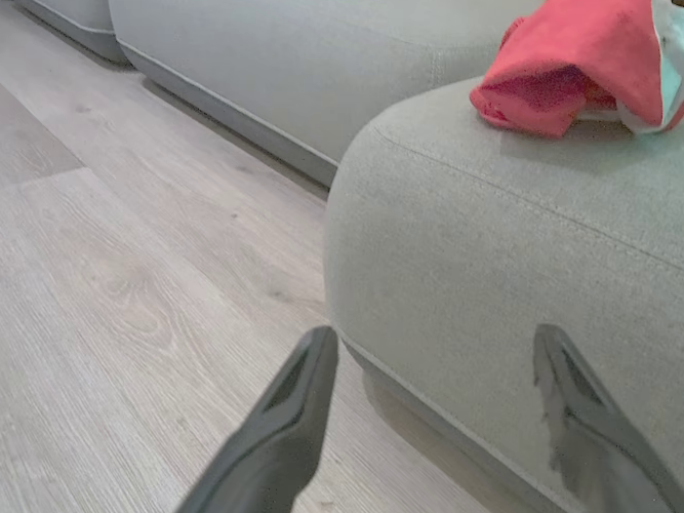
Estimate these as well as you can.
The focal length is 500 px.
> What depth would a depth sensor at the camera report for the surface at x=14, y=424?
roughly 61.5 cm
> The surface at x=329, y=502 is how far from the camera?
roughly 51.6 cm
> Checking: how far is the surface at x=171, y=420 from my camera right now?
roughly 61.1 cm
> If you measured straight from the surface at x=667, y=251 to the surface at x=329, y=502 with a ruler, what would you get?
roughly 40.8 cm
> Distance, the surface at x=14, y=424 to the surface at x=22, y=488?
roughly 9.1 cm
